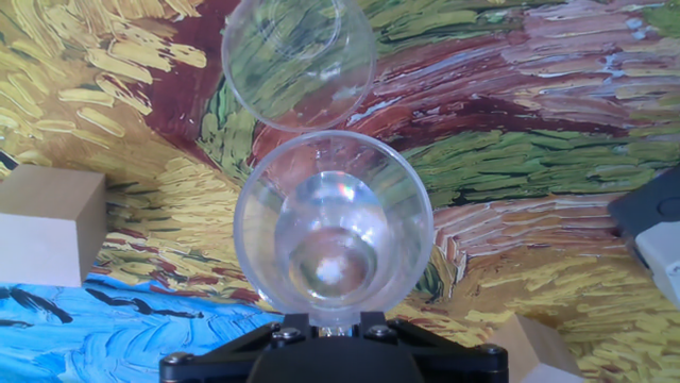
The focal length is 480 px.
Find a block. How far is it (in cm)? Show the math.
Pixel: (48, 222)
Endpoints: (53, 168), (53, 285)
Span in the image = 285 - 168 = 117 px
Physical span ≈ 8.2 cm
Depth = focal length × physical span / span in the image = 480 × 8.2 / 117 = 33.6 cm
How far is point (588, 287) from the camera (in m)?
0.468
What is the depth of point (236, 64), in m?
0.322
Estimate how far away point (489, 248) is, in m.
0.431
